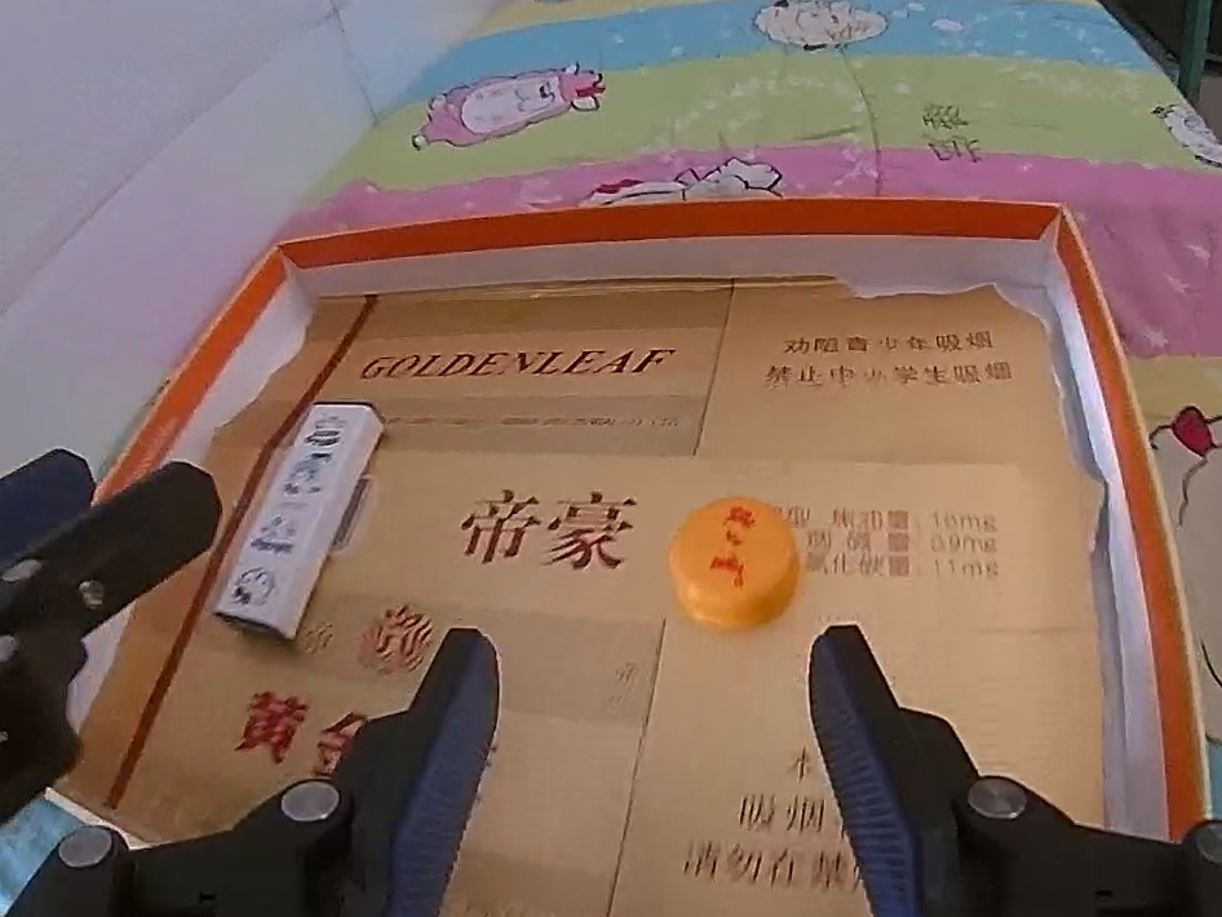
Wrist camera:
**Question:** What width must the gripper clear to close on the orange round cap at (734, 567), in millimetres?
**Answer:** 31 mm.

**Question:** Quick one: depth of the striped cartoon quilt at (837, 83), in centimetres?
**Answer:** 38.4 cm.

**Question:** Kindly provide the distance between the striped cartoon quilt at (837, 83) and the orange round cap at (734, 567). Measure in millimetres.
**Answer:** 310 mm.

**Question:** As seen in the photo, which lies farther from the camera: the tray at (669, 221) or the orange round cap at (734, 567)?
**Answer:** The tray.

